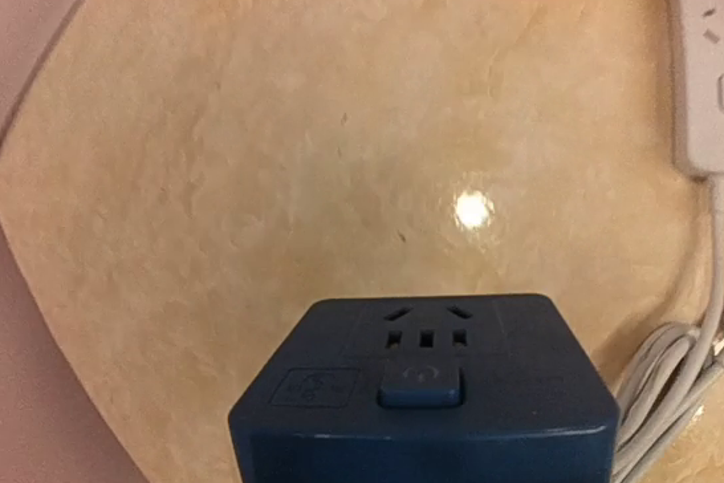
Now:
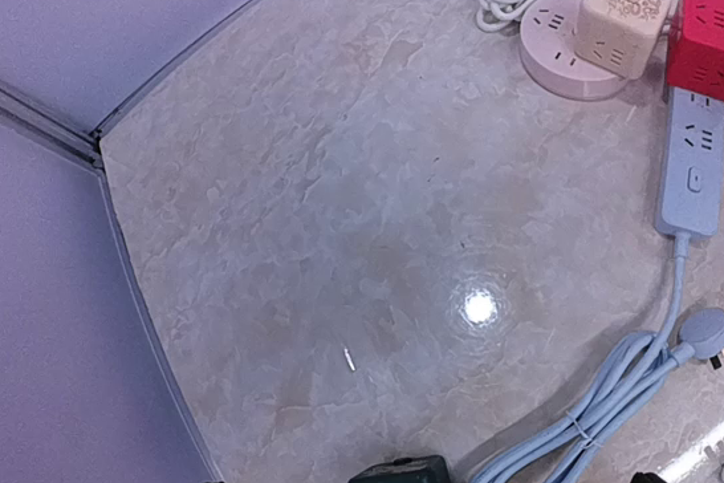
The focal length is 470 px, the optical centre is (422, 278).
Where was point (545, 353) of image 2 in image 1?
hidden
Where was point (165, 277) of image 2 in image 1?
[80, 335]
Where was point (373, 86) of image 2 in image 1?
[246, 35]
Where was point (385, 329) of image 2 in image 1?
hidden
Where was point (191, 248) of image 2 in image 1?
[94, 296]
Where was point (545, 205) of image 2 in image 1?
[511, 157]
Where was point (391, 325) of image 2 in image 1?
hidden
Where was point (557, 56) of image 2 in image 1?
out of view
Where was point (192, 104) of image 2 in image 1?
[59, 116]
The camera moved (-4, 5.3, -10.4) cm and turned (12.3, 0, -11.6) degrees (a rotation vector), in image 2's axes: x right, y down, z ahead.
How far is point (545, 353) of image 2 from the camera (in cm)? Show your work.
In image 1: hidden, so can't triangulate
Depth ~ 31.4 cm
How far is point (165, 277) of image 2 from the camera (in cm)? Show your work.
In image 1: (80, 335)
Lens distortion: too large to triangulate
Depth ~ 39.4 cm
